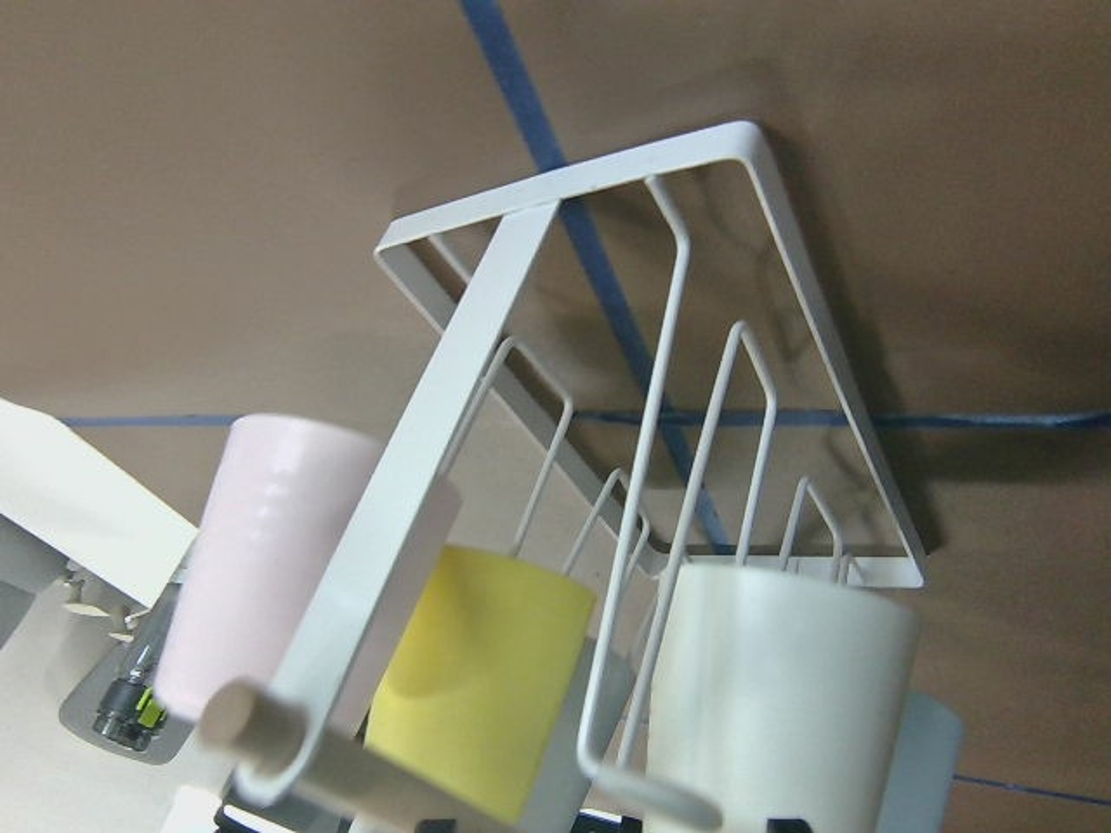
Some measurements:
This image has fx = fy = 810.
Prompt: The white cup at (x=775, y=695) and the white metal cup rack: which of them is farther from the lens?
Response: The white metal cup rack is more distant.

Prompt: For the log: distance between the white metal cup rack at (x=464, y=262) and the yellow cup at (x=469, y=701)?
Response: ~145mm

